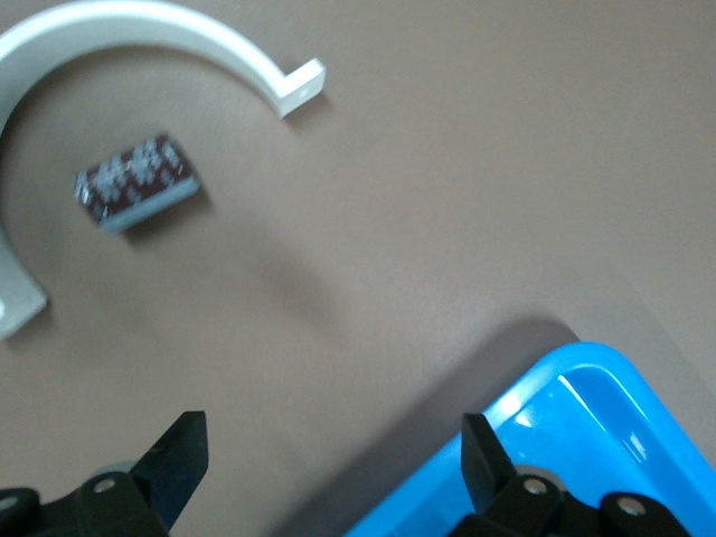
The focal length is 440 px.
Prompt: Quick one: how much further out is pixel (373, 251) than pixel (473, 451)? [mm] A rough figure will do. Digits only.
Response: 99

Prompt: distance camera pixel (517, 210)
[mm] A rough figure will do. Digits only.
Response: 243

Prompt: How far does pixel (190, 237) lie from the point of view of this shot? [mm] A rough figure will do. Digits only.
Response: 220

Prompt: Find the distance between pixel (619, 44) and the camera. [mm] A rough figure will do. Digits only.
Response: 244

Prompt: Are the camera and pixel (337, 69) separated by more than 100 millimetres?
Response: yes

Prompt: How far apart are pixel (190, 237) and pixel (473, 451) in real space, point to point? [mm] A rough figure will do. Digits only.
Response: 166

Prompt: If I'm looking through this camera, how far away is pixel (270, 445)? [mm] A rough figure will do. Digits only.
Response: 232

